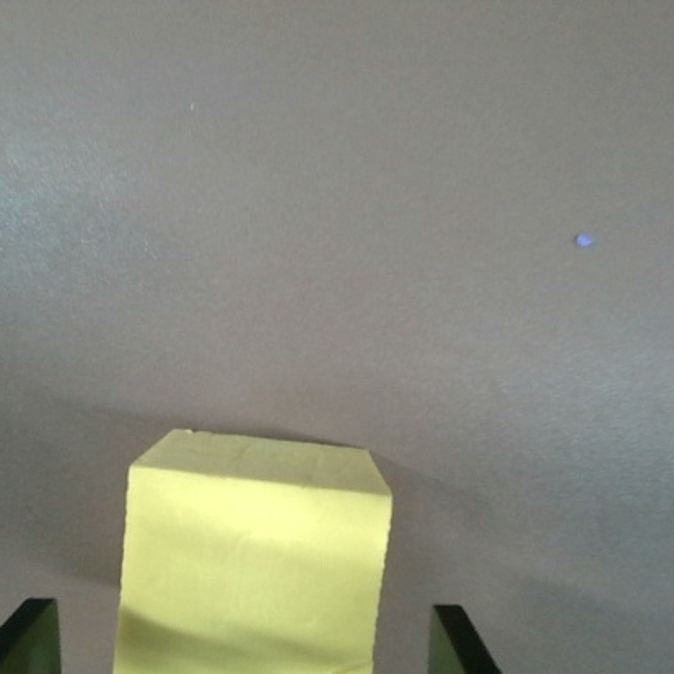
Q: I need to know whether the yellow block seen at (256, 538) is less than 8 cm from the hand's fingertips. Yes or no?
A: Yes
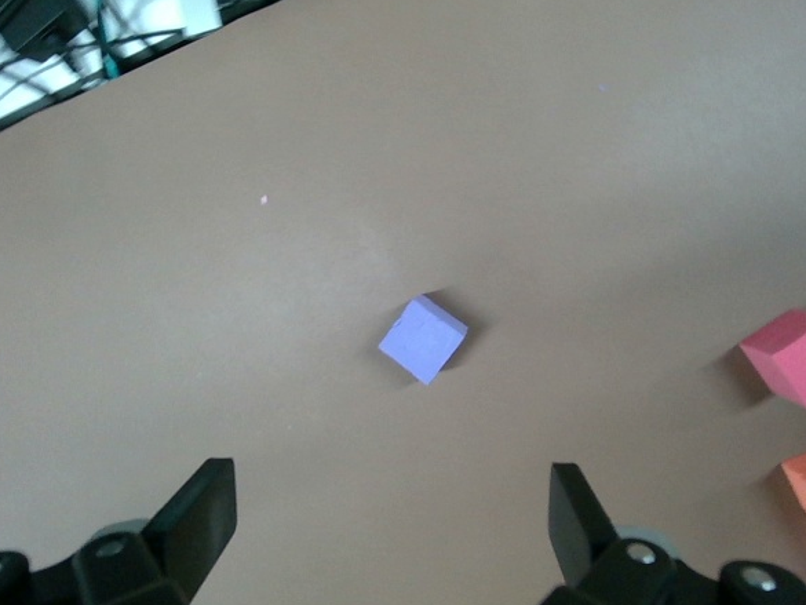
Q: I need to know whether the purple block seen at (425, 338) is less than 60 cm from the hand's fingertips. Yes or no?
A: Yes
